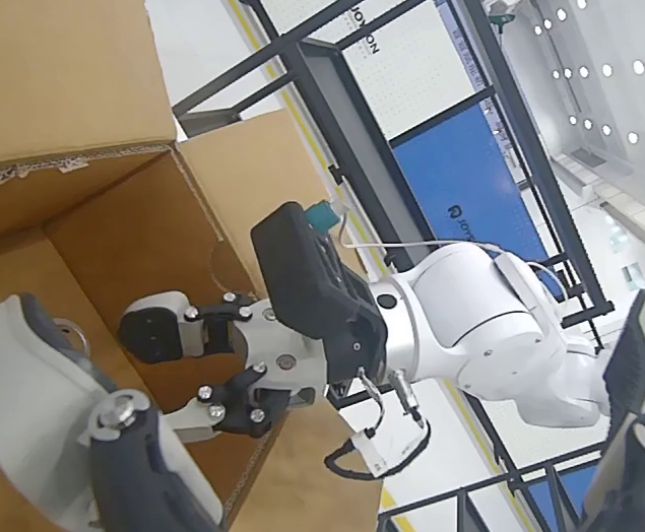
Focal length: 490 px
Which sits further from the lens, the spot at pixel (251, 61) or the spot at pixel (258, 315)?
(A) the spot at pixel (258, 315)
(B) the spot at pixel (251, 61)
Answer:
B
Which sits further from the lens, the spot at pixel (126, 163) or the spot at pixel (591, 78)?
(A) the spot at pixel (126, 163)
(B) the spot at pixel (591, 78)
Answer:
B
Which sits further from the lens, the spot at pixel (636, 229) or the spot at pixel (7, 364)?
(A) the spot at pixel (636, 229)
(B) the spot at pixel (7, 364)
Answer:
A
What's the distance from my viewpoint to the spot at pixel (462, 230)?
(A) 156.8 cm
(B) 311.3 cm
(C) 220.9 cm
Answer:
B
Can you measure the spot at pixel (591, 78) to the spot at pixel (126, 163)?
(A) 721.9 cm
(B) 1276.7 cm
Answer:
A
